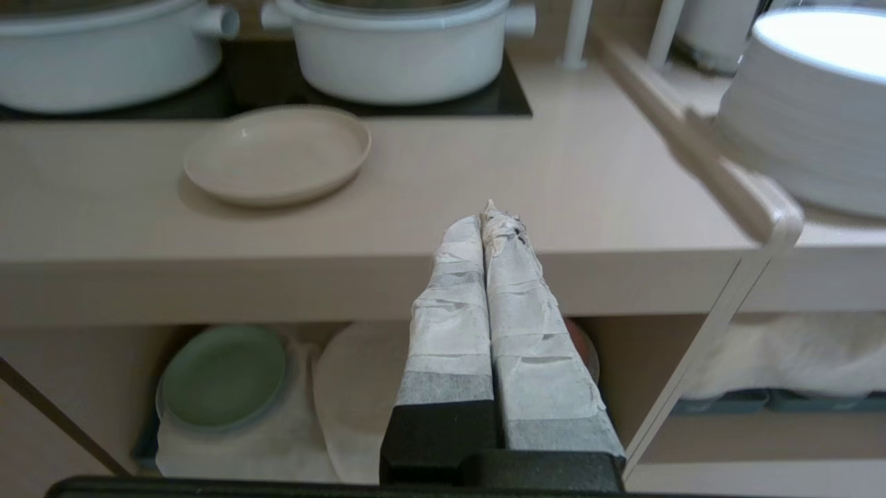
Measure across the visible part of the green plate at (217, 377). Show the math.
Physical size ~ 20.0 cm
Edge pixels: (163, 377), (284, 377)
Apparent size = 284 - 163 = 121 px
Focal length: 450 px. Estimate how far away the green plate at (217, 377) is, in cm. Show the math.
Depth = focal length * physical size / apparent size = 450 * 20.0 / 121 = 74.4 cm
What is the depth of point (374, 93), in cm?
59.0
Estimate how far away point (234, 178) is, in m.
0.474
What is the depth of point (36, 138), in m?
0.538
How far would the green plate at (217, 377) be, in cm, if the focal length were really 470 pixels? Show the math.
Depth = focal length * physical size / apparent size = 470 * 20.0 / 121 = 77.7 cm
